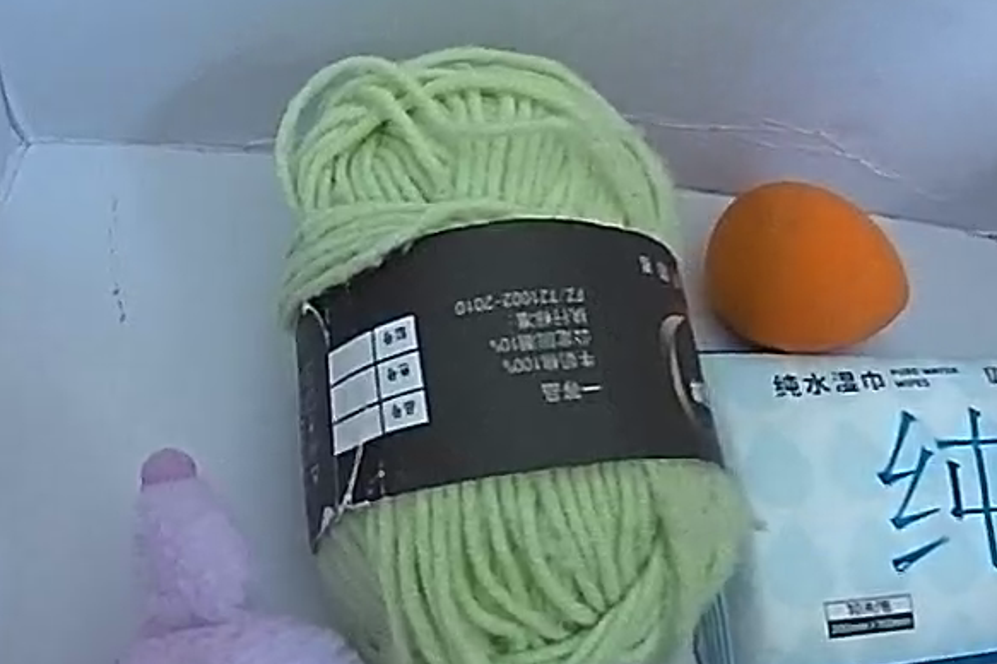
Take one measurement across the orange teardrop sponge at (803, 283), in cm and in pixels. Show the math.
True size ≈ 4.0 cm
Endpoints: (803, 182), (803, 355)
Apparent size = 355 - 182 = 173 px
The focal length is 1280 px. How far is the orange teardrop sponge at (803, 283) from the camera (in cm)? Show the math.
Distance from the camera = focal length · true size / apparent size = 1280 · 4.0 / 173 = 29.6 cm
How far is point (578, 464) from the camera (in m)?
0.207
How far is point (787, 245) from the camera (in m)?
0.284
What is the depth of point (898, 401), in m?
0.292
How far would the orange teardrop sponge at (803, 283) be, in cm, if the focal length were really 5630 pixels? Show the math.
Distance from the camera = focal length · true size / apparent size = 5630 · 4.0 / 173 = 130.2 cm
